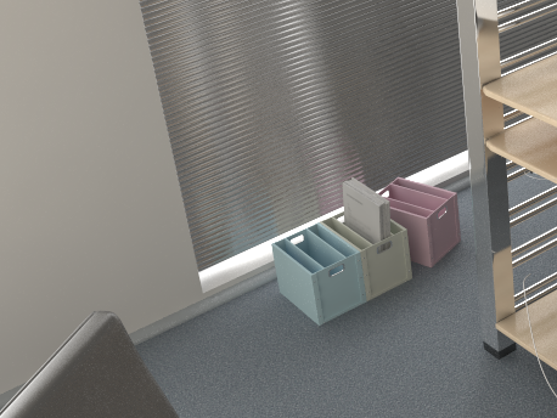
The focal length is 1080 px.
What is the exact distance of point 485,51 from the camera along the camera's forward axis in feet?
8.77

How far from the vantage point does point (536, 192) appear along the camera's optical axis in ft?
12.8

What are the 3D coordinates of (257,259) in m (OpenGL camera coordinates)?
(-0.07, -0.17, -3.72)

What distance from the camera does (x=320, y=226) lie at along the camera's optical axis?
358 cm

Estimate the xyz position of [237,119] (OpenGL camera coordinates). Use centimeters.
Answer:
(-13, 29, -349)

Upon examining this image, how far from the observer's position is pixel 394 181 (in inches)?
148

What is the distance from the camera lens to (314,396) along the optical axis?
3.15m

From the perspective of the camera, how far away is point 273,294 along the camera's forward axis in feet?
11.9

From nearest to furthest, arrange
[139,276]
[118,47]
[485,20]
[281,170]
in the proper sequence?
[485,20] < [118,47] < [139,276] < [281,170]

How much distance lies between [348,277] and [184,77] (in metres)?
0.81

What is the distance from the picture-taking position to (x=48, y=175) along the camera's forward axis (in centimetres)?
315

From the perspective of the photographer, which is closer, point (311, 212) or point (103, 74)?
point (103, 74)

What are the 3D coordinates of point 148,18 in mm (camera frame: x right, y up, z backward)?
(-382, 563, -3192)

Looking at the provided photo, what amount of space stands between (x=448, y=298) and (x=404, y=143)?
2.27 feet

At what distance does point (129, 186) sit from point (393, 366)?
96 cm

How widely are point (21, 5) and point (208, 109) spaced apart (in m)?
0.73

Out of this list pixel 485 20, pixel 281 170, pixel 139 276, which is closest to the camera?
pixel 485 20

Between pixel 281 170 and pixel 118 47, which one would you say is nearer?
pixel 118 47

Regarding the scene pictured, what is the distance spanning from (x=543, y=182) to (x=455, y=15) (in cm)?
71

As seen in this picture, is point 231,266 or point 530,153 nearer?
point 530,153

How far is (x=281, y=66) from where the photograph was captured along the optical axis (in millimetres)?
3496

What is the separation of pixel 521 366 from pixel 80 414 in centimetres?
173

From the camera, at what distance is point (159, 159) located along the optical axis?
3.32 metres
